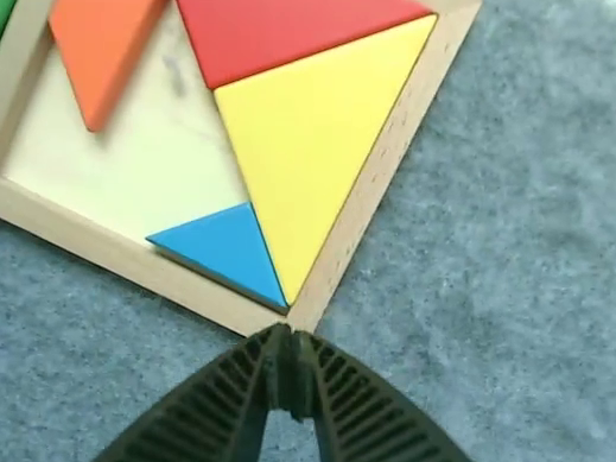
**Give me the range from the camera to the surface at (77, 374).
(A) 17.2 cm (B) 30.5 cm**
A

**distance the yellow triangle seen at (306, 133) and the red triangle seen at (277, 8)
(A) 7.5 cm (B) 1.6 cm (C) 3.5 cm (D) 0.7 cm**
C

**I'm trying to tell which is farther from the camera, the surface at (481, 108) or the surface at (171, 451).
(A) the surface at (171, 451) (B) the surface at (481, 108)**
B

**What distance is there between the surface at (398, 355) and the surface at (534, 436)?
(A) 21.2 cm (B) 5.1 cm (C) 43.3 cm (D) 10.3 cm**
B

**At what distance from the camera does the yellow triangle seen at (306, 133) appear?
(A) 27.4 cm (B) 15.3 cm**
B

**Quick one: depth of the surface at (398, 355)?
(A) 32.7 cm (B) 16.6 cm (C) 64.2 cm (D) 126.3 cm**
B

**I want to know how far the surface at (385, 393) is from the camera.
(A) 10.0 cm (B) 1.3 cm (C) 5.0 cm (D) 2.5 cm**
A

